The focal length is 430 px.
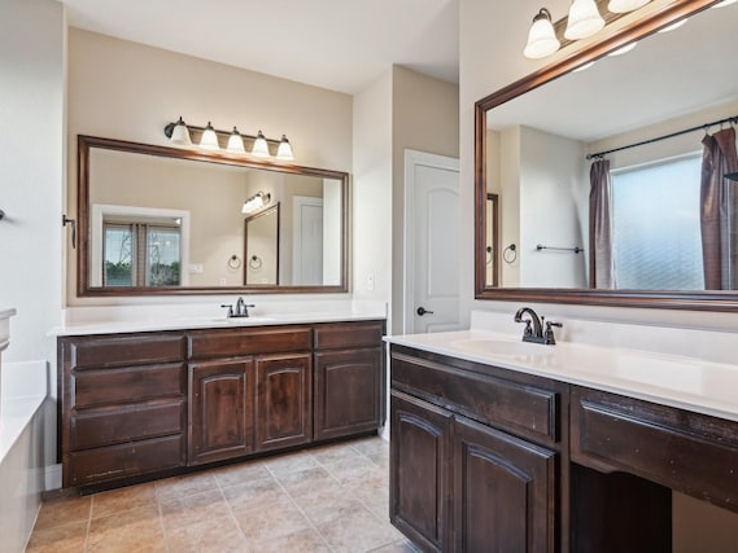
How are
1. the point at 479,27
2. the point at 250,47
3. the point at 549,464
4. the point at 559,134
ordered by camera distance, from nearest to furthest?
the point at 549,464 < the point at 559,134 < the point at 479,27 < the point at 250,47

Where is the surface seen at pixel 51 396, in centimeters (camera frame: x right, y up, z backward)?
(-175, -67, -236)

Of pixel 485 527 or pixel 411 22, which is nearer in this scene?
pixel 485 527

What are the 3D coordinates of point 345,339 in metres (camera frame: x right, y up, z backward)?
(-0.17, -0.45, -3.05)

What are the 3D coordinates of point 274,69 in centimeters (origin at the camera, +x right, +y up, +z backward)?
(-71, 157, -322)

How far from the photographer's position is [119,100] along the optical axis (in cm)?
280

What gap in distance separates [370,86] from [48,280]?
8.52 ft

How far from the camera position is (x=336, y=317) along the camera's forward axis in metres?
3.05

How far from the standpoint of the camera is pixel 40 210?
240 centimetres

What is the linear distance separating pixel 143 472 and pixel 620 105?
2.96 metres

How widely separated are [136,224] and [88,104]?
31.2 inches

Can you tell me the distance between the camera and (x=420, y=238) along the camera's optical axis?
10.7 ft

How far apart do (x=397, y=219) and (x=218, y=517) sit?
2151 millimetres

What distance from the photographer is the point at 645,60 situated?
1.56m

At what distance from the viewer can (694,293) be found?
140cm

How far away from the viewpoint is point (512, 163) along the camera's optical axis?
214cm

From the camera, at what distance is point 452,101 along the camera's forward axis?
3.44 m

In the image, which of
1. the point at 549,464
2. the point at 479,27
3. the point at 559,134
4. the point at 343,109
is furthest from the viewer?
the point at 343,109

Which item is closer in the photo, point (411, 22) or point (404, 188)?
point (411, 22)

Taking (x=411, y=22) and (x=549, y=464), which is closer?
(x=549, y=464)

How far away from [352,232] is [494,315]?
1.75 metres

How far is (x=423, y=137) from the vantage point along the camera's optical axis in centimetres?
327

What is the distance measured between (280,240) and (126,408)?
1558mm
